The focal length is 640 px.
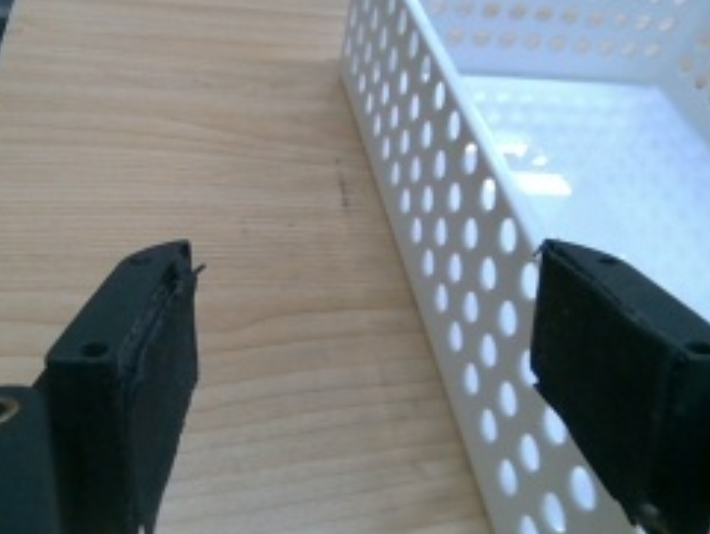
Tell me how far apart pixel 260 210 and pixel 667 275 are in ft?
0.557

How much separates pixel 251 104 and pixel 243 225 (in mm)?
78

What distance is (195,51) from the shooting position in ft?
1.030

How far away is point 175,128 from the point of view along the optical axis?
0.894ft

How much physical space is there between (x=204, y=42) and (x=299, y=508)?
0.779 ft

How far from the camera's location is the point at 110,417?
6.6 centimetres

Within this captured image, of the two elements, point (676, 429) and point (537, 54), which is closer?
point (676, 429)

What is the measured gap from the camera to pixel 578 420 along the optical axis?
92 millimetres

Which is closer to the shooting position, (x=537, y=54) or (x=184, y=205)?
(x=184, y=205)

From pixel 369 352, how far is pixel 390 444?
33 mm

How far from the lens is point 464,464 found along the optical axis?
0.202 m

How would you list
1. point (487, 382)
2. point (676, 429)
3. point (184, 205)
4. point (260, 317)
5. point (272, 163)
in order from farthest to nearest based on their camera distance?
point (272, 163) > point (184, 205) > point (260, 317) > point (487, 382) > point (676, 429)

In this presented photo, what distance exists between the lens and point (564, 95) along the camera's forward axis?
0.353 metres

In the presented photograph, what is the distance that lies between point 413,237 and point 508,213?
0.073 m

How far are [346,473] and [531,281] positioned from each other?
8.2cm

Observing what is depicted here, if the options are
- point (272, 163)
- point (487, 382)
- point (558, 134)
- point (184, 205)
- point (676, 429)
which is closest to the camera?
point (676, 429)

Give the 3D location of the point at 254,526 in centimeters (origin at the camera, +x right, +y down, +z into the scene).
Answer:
(-2.8, 7.1, 17.5)

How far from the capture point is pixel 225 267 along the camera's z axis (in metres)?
0.230

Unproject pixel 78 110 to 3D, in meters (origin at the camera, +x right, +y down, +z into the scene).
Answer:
(-0.120, -0.068, 0.266)

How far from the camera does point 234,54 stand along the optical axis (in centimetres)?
31.9

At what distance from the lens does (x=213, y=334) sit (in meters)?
0.211

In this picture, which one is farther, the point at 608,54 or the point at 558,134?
the point at 608,54

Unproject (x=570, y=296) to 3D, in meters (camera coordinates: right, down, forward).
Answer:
(0.030, 0.004, 0.093)
